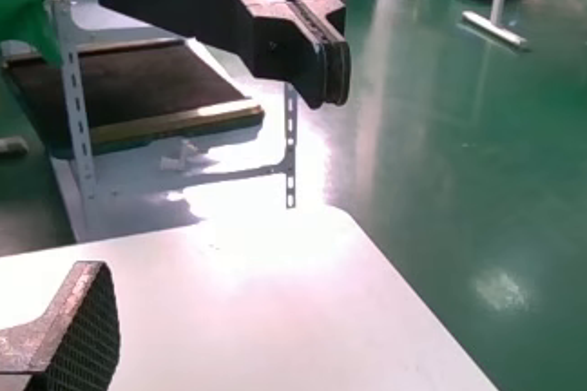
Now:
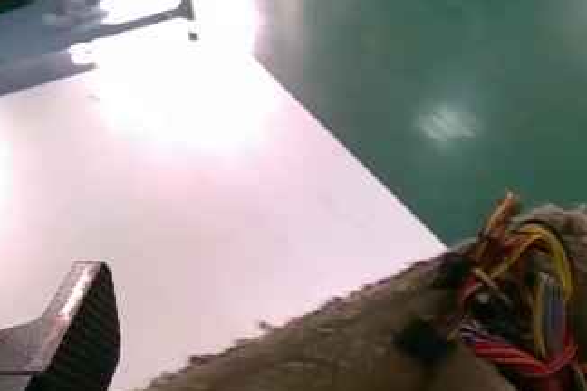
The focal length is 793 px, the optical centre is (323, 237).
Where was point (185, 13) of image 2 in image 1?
[286, 170]
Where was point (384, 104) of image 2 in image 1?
[456, 270]
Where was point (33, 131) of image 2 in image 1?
[160, 271]
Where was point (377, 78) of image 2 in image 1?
[451, 244]
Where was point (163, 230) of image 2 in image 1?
[271, 379]
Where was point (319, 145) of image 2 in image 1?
[417, 316]
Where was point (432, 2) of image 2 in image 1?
[508, 178]
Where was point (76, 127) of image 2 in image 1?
[198, 272]
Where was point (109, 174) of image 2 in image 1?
[225, 320]
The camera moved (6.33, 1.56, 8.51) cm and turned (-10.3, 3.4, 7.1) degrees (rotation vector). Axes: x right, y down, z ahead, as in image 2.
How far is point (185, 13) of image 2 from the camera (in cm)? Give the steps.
Same point in image 1: (286, 170)
Lens distortion: small
With the camera's turn undone = (286, 170) rotated by (10.3, -3.4, -7.1) degrees = (219, 31)
Shift in x = 219 - 185 = 34 px
Pixels from centre = 219 - 323 = -104 px
Depth = (focal length * move right - pixels from centre * move ahead) / shift = (793 * 6.33 - (-104) * 8.51) / 34 = (5019.69 - (-885.04)) / 34 = 5904.73 / 34 = 173.7 cm
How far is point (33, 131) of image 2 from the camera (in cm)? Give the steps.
Same point in image 1: (160, 271)
Lens distortion: small
With the camera's turn undone = (160, 271) rotated by (10.3, -3.4, -7.1) degrees = (106, 151)
Shift in x = 106 - 33 = 73 px
Pixels from centre = 106 - 323 = -217 px
Depth = (focal length * move right - pixels from centre * move ahead) / shift = (793 * 6.33 - (-217) * 8.51) / 73 = (5019.69 - (-1846.67)) / 73 = 6866.36 / 73 = 94.1 cm
